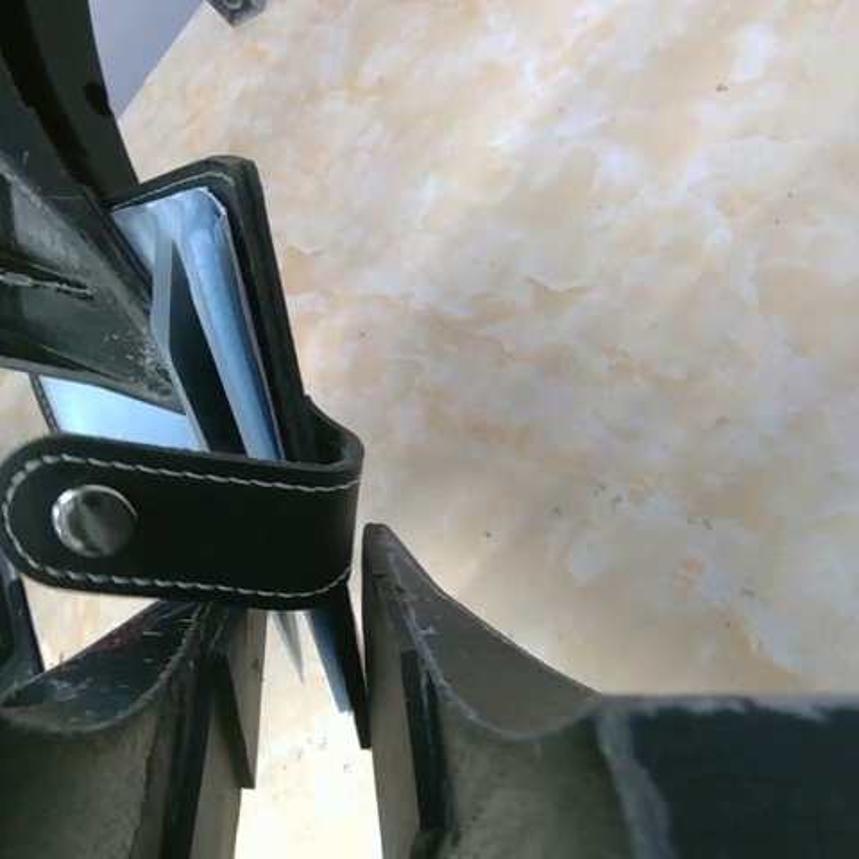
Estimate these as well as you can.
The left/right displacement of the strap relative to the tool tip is 2 cm left.
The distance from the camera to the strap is 9 cm.
